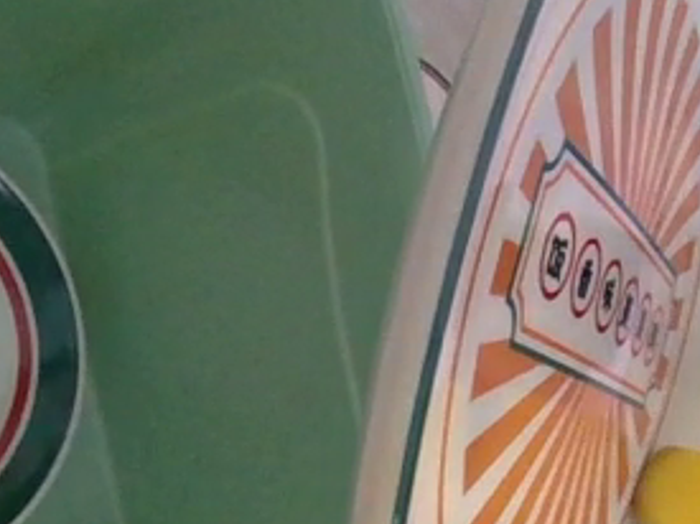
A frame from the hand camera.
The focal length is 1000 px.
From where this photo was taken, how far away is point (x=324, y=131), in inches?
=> 15.2
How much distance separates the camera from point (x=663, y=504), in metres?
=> 0.191
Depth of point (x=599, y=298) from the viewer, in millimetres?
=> 154
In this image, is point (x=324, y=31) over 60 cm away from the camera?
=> No.
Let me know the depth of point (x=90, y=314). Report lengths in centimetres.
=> 46.3
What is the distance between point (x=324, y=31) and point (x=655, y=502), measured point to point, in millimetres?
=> 236
